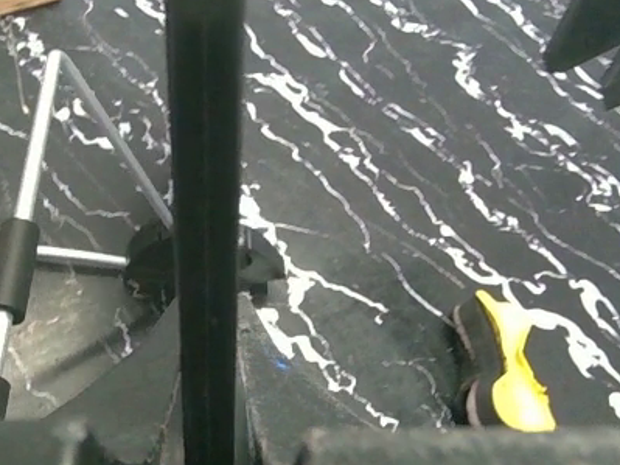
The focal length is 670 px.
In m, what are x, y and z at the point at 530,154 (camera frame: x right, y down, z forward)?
(0.150, -0.054, 0.487)

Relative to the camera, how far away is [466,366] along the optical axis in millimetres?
341

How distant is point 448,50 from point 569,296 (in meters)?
0.22

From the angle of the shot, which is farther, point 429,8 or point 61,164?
point 429,8

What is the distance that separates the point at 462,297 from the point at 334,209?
0.08 meters

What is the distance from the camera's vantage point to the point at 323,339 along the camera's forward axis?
32.3cm

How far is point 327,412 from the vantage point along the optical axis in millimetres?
85

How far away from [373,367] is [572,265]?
16.9 cm

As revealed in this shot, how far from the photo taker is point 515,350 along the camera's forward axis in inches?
12.90

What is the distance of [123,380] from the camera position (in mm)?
90

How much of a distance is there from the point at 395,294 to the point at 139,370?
0.27 metres

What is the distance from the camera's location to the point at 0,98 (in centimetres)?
34.0

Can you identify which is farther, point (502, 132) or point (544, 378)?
point (502, 132)

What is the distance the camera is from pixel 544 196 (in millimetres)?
462

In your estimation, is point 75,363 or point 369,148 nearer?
point 75,363

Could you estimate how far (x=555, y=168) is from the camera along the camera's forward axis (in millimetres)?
486

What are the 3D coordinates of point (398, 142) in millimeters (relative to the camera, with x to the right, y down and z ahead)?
(55, -58, 442)

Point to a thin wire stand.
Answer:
(10, 269)
